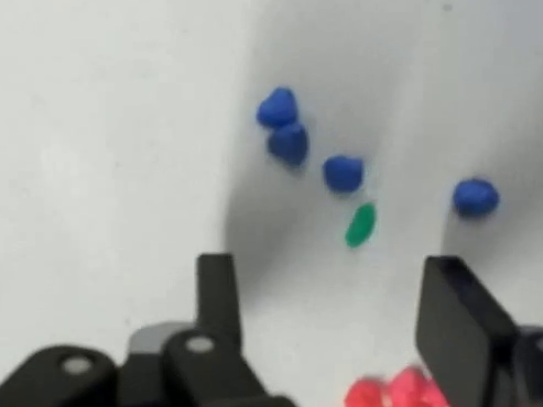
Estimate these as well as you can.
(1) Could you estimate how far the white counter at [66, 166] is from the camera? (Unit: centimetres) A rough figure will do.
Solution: 17 centimetres
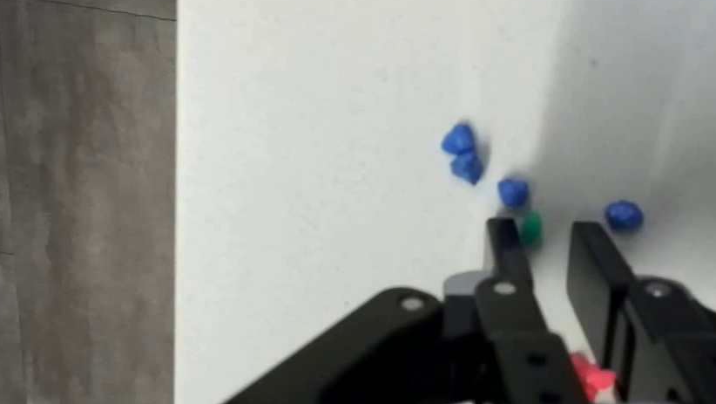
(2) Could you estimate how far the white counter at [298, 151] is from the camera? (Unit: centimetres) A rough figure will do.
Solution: 17 centimetres
